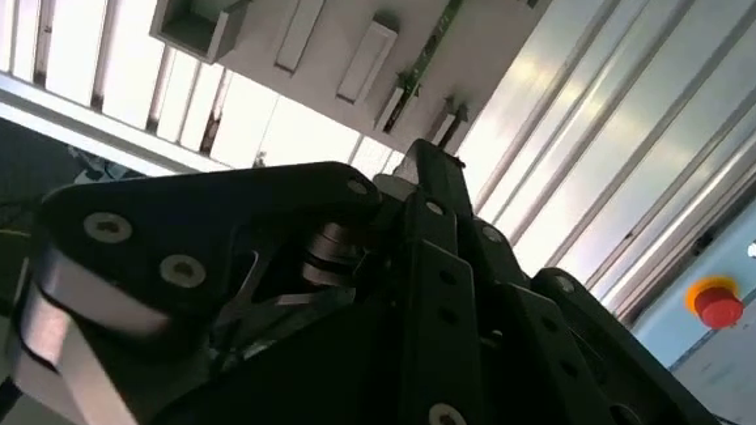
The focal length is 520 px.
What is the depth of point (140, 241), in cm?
7.6
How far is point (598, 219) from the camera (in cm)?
39.1
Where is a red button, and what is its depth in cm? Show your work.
Location: (718, 307)
Edges: (702, 291), (734, 324)
Size in the image = √((734 - 702)² + (324 - 291)²) = 46 px
Actual size ≈ 3.1 cm
Distance from the camera = focal length × actual size / size in the image = 520 × 3.1 / 46 = 35.0 cm
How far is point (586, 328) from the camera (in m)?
0.114
